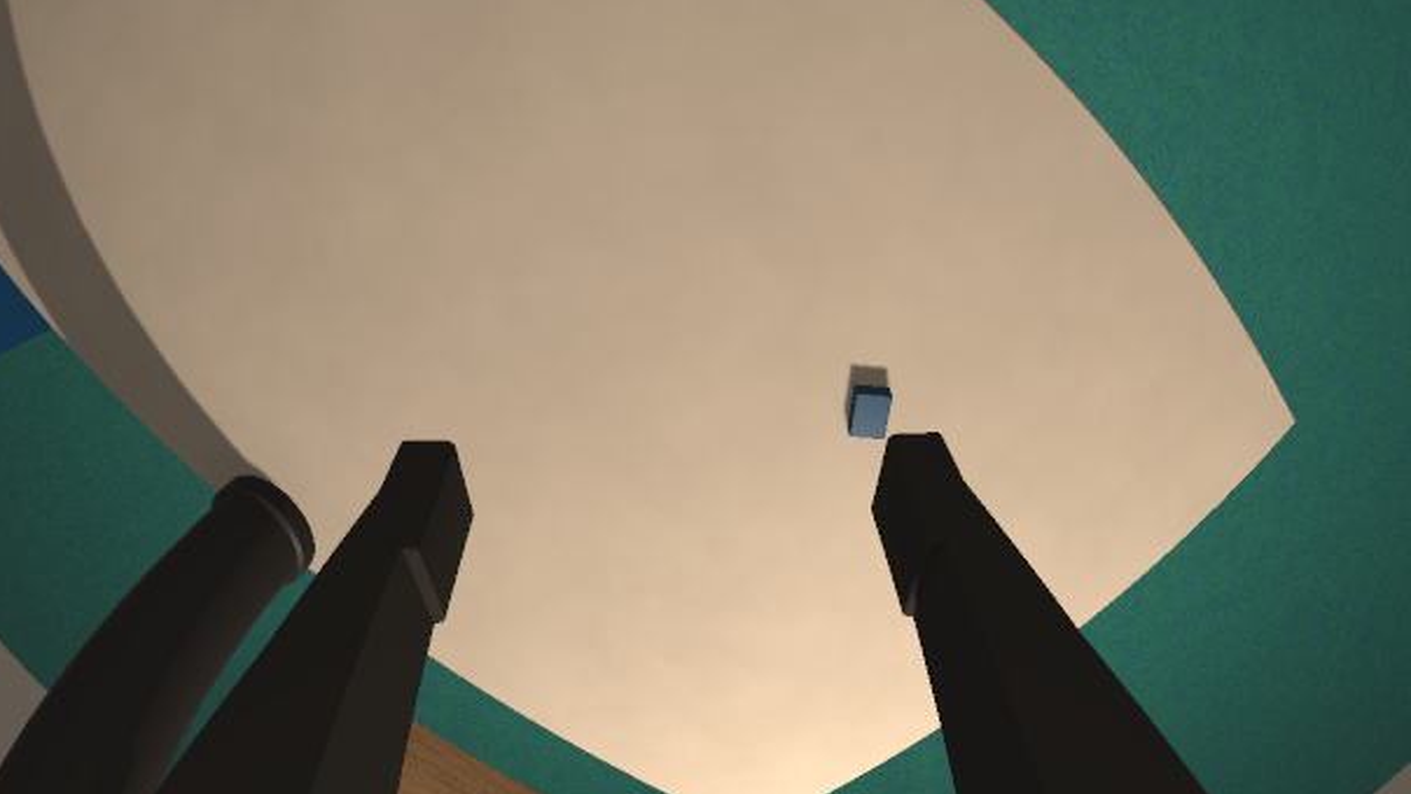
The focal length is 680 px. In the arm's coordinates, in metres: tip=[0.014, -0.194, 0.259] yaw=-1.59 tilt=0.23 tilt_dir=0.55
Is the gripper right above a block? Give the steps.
Block: pixel (870, 412)
Spot straight below the gripper: (725, 237)
Error right in the image: about 0.078 m
Error up in the image: about -0.087 m
Image right, in the arm's axes = (cos(yaw), sin(yaw)) = (cos(-1.59), sin(-1.59)) = (-0.019, -1.000)
Image up, in the arm's axes = (-sin(yaw), cos(yaw)) = (1.000, -0.019)
Move = error right * image right + error up * image up = 0.078 * (-0.019, -1.000) + (-0.087) * (1.000, -0.019) = (-0.088, -0.076) m
New position = tip + move = (0.014, -0.194) + (-0.088, -0.076) = (-0.074, -0.270) m
Length of the move = sqrt((-0.088)^2 + (-0.076)^2) = 0.116 m
Lined up (within 0.02 m)? 0.116 >= 0.02, so no
